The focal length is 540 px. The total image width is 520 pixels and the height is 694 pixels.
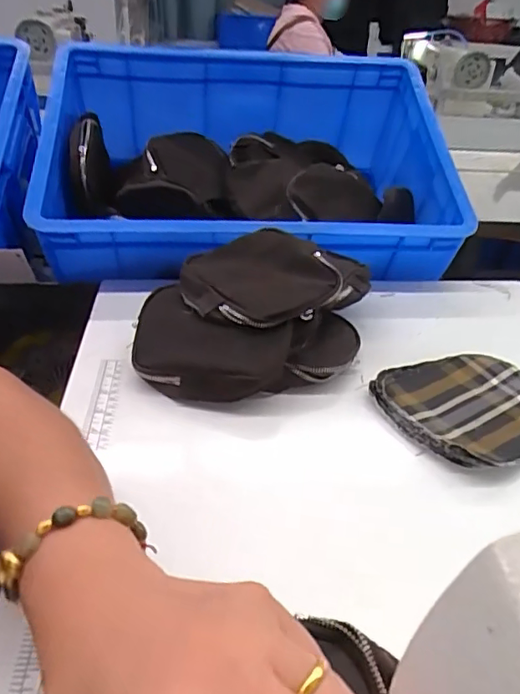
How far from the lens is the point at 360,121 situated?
854 mm

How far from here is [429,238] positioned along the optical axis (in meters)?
0.633

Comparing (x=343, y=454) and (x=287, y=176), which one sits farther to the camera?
(x=287, y=176)

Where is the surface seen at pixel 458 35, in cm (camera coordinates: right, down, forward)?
(73.0, -114.5, 199.5)

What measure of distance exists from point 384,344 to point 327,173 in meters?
0.290

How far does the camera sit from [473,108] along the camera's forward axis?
128.9 centimetres

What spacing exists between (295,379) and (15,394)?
22.9 centimetres

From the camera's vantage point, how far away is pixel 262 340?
0.465m

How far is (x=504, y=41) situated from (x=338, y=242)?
6.188ft

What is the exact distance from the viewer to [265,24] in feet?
7.000

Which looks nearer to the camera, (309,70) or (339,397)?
(339,397)

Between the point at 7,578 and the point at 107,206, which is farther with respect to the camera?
the point at 107,206

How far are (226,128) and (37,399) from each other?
0.570 meters

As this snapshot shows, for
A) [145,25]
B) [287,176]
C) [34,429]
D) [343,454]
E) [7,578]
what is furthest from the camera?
[145,25]

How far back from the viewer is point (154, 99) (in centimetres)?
74.8

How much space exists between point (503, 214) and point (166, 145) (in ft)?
2.156

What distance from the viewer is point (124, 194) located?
62.3cm

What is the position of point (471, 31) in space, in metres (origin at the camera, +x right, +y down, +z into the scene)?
(0.813, -1.210, 2.080)

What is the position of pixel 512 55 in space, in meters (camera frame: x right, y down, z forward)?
(0.974, -1.122, 2.089)

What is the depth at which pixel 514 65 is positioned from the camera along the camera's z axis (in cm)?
217.2

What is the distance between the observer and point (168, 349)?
46.6cm

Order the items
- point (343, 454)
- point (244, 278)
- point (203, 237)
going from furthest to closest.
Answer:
point (203, 237) > point (244, 278) > point (343, 454)

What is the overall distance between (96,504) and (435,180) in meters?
0.607
